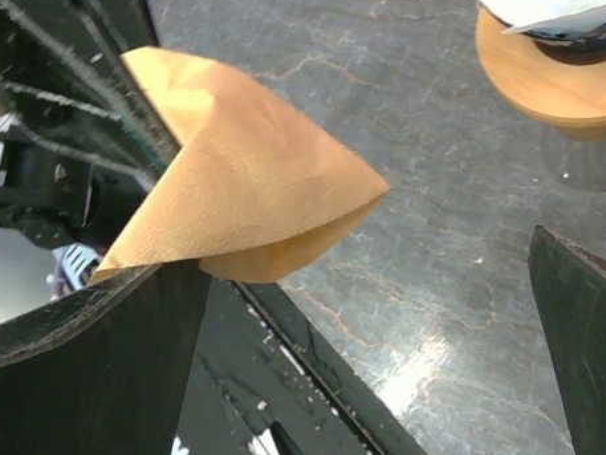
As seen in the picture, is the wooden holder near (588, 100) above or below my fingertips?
Above
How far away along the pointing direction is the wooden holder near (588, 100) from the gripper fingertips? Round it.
13 cm
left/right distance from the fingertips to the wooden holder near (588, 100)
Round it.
Right by 11 cm
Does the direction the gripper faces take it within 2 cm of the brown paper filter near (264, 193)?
No
